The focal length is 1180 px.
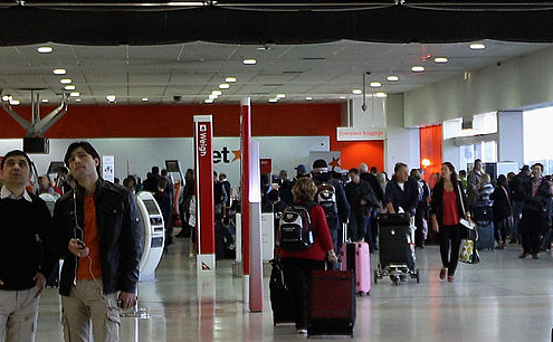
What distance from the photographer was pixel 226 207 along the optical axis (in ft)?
80.5

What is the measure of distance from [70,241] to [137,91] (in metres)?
28.9

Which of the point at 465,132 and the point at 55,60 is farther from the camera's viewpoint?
the point at 465,132

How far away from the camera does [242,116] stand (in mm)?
13431

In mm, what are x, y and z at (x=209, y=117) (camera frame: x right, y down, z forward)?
(-1090, -866, 19557)

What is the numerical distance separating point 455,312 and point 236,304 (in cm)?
285

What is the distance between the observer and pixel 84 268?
21.8 feet

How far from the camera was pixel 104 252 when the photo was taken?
21.7ft

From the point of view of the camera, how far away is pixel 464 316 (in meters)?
12.3

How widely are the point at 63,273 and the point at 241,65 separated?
2074cm

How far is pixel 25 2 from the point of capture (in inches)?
285

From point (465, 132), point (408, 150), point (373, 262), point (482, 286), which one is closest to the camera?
point (482, 286)

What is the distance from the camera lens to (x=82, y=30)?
7.47 m

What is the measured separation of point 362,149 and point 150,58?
16306mm

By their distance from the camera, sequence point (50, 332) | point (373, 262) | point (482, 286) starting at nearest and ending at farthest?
point (50, 332)
point (482, 286)
point (373, 262)

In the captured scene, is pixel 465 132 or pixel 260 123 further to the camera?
pixel 260 123

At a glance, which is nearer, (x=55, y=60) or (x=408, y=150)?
(x=55, y=60)

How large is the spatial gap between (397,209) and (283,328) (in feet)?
20.2

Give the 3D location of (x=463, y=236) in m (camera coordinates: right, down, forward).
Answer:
(2.66, 0.93, 16.74)

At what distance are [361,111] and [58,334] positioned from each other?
28.4 meters

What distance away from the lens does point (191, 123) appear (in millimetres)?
41841

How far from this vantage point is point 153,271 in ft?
62.5

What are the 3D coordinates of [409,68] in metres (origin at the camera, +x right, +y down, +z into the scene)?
(3.34, -2.57, 29.64)
